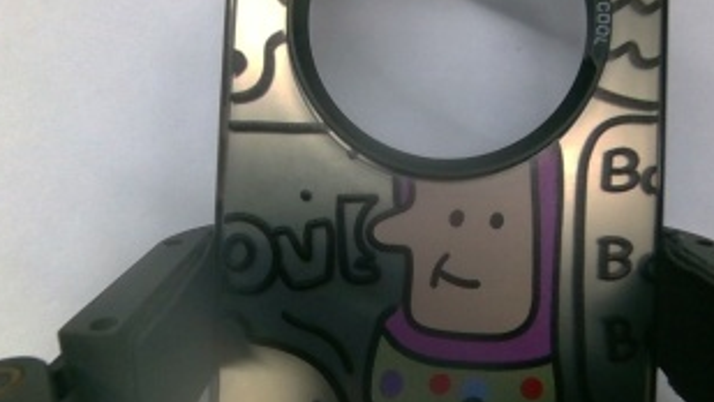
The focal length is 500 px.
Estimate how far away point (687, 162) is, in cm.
10.9
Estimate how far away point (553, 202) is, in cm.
7.6
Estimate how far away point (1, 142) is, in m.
0.112
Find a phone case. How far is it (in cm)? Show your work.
Location: (435, 243)
Edge pixels: (218, 214), (656, 224)
Size in the image = √((656 - 218)² + (224 - 214)²) = 438 px
True size ≈ 6.7 cm
Distance from the camera = focal length × true size / size in the image = 500 × 6.7 / 438 = 7.6 cm
